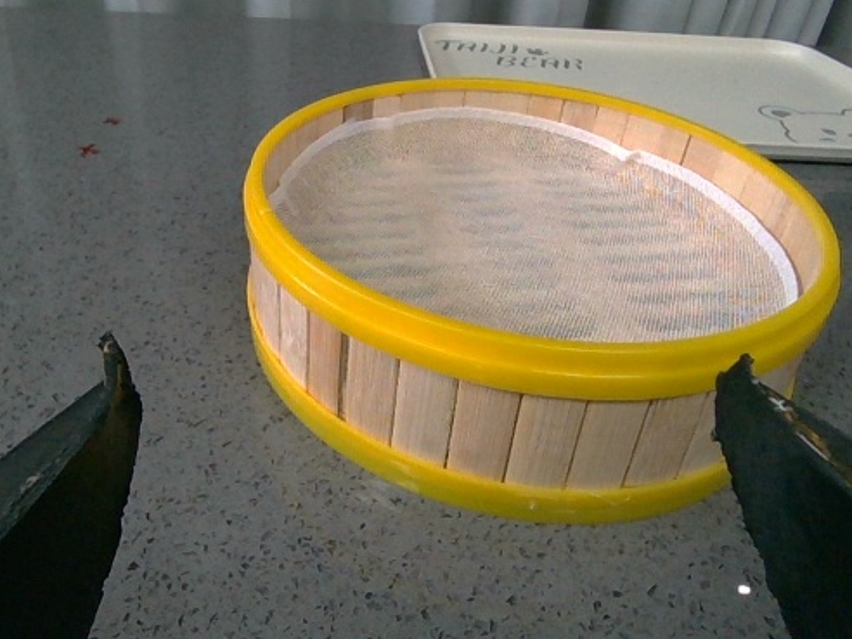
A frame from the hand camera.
<question>Up or down, going by the wrist camera, to point the end effector at the yellow-rimmed wooden steamer basket at pixel (511,423)?</question>
<answer>Down</answer>
<question>Before grasping the yellow-rimmed wooden steamer basket at pixel (511,423), does the gripper need to go left? Reply YES or NO.</question>
<answer>NO</answer>
